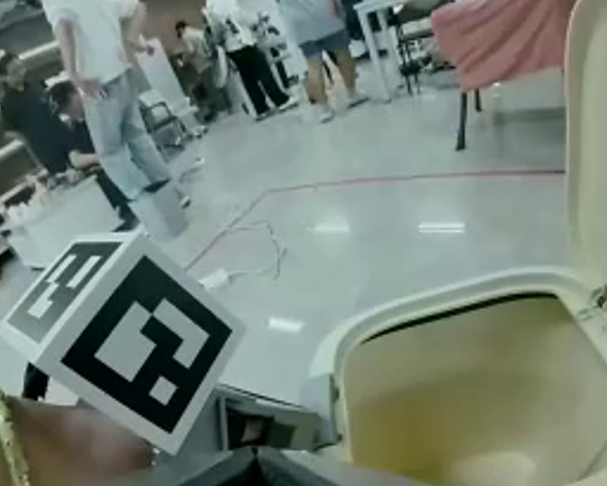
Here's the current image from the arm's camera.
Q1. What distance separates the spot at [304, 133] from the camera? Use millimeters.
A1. 2692

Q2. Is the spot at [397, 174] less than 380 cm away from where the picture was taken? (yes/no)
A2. Yes.

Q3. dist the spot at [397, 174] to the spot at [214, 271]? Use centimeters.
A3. 86.3

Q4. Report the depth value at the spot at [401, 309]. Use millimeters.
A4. 334

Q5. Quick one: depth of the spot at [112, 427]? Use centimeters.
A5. 12.2

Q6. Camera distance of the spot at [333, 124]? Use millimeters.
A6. 2667

